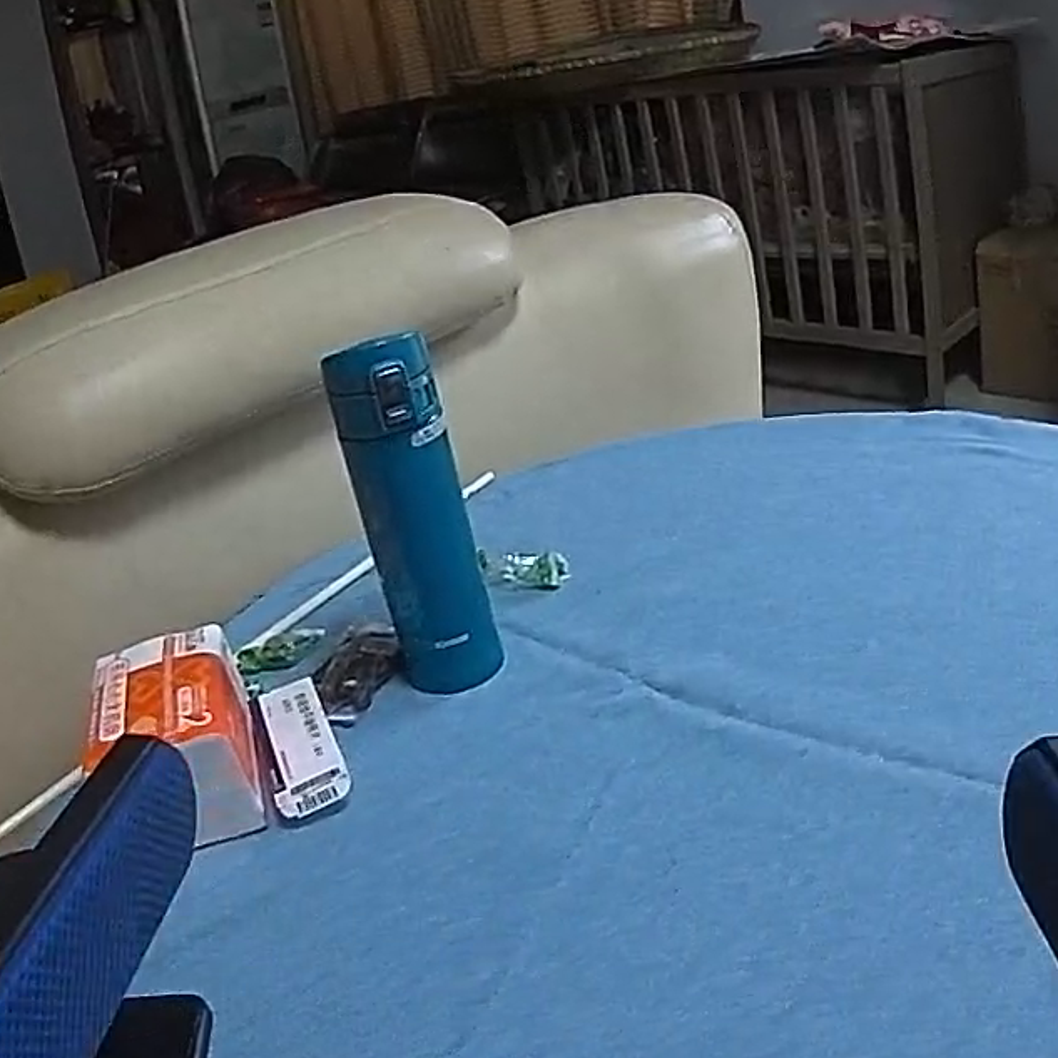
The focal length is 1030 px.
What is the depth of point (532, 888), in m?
0.464
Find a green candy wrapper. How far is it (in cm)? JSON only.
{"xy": [525, 567], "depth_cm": 74.1}
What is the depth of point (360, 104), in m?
4.206
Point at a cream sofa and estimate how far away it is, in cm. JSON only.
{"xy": [91, 450], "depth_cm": 67.7}
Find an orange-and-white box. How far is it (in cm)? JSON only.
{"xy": [167, 707], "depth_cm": 52.0}
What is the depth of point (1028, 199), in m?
2.346
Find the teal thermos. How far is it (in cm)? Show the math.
Location: (412, 540)
Edges: (365, 529), (465, 504)
Apparent size = √((465 - 365)² + (529 - 504)²) = 103 px
True size ≈ 6.1 cm
Depth = focal length · true size / apparent size = 1030 · 6.1 / 103 = 61.0 cm
